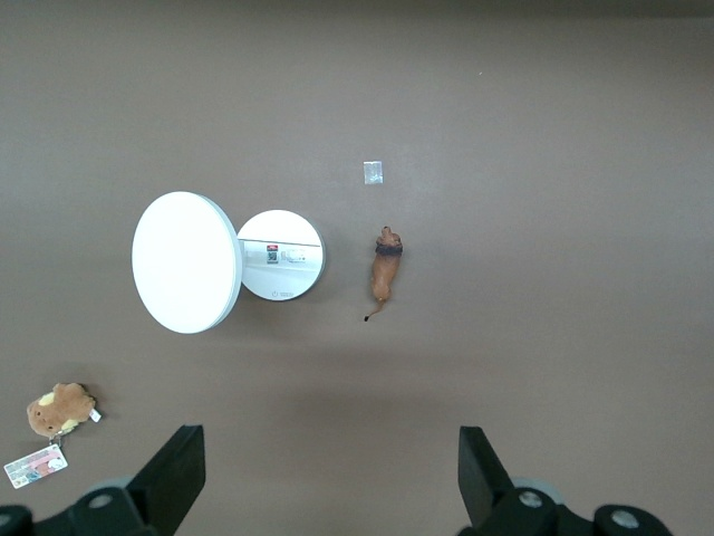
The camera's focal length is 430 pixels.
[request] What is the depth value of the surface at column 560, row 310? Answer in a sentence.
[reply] That's 0.584 m.
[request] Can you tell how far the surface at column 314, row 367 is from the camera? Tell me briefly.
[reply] Estimated at 0.598 m.
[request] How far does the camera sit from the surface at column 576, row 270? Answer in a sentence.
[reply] That's 0.580 m.
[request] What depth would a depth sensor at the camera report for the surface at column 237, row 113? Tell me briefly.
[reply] Roughly 0.582 m.
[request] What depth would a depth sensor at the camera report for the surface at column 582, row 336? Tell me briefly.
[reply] Roughly 0.585 m from the viewpoint.
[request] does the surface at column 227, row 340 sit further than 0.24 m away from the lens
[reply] yes
